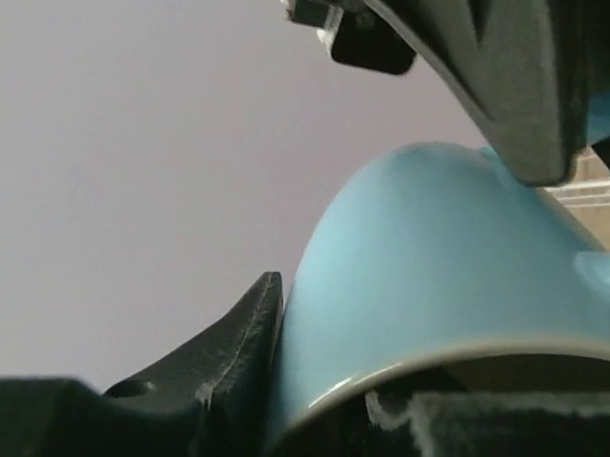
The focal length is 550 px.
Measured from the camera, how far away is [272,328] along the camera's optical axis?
107 mm

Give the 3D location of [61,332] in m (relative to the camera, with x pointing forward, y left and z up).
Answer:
(0.654, 0.281, -0.120)

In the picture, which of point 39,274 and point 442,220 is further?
point 39,274

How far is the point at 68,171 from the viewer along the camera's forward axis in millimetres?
651

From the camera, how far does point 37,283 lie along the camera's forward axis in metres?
0.647

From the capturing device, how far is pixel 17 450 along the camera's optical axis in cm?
3.3

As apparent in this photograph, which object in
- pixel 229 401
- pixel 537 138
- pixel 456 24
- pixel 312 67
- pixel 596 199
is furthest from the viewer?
pixel 312 67

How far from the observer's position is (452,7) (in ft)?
0.399

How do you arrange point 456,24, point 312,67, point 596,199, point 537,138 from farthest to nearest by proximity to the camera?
1. point 312,67
2. point 596,199
3. point 456,24
4. point 537,138

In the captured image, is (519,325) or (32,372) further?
(32,372)

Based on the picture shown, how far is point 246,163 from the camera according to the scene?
0.696m

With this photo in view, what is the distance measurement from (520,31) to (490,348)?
0.062 m

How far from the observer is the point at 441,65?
0.121 m

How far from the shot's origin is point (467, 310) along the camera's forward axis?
0.261 feet

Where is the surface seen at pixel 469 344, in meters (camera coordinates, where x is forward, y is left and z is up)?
(0.074, -0.022, -0.016)

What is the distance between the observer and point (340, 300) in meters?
0.097

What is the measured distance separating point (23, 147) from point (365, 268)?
64.1 cm

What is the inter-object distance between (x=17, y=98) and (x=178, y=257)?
25.9cm

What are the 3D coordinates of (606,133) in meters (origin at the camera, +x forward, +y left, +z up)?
(0.109, -0.063, 0.020)

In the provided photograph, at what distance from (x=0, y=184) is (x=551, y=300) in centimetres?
67.8

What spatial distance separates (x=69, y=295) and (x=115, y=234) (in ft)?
0.280

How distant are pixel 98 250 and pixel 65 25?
0.268 meters

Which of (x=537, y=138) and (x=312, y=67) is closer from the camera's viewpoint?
(x=537, y=138)
